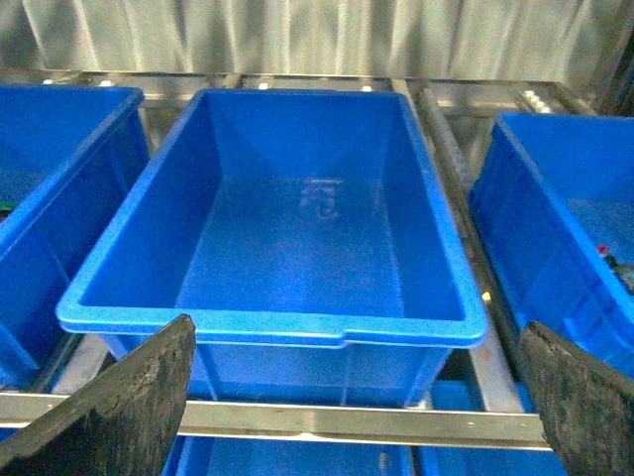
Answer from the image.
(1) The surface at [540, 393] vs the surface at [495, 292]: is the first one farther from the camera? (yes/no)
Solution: no
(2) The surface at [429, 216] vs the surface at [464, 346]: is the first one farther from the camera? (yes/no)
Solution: yes
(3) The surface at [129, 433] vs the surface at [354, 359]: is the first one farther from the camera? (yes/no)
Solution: no
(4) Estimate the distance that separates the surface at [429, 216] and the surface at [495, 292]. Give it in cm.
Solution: 14.1 centimeters
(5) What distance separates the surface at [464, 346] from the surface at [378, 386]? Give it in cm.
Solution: 11.4 centimeters
